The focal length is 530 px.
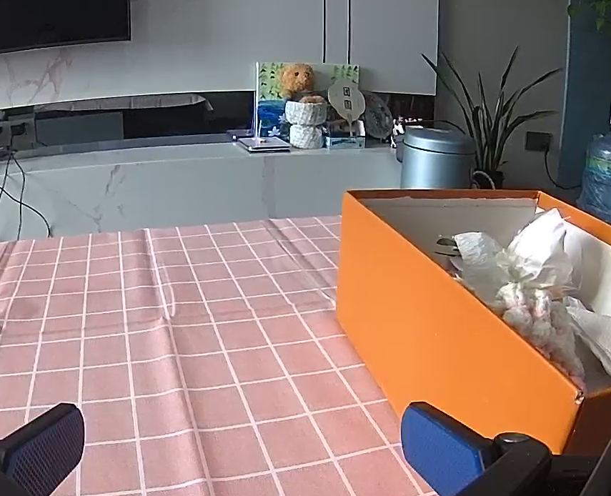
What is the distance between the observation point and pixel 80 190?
1.579 m

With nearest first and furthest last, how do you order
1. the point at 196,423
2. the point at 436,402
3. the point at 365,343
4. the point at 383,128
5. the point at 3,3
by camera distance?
the point at 436,402, the point at 196,423, the point at 365,343, the point at 3,3, the point at 383,128

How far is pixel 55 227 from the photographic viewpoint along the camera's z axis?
1587mm

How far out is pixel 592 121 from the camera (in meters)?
2.409

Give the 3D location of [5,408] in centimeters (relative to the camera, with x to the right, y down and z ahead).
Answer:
(-21.4, 11.4, 32.7)

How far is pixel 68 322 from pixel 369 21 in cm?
183.4

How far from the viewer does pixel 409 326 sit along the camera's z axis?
0.333 metres

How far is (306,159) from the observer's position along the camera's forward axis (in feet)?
5.871

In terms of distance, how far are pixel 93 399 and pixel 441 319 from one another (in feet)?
0.806

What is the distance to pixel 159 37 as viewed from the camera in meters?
1.735

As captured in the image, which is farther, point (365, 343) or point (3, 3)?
point (3, 3)

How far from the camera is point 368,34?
1.959m

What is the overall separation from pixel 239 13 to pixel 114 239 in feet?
4.629

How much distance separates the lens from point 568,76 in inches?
90.35

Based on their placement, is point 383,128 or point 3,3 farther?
point 383,128

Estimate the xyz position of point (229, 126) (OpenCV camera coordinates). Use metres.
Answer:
(-0.274, -0.453, 1.932)

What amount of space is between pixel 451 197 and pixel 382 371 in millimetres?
185

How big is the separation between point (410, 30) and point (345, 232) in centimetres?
182.5

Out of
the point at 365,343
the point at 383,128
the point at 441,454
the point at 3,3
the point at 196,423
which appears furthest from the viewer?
the point at 383,128

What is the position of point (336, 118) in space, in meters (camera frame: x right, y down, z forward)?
(0.118, -0.472, 1.921)

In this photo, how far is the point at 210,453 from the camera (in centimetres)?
31.2

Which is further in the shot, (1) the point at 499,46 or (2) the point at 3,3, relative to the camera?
(1) the point at 499,46

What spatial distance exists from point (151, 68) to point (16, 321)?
5.004 feet
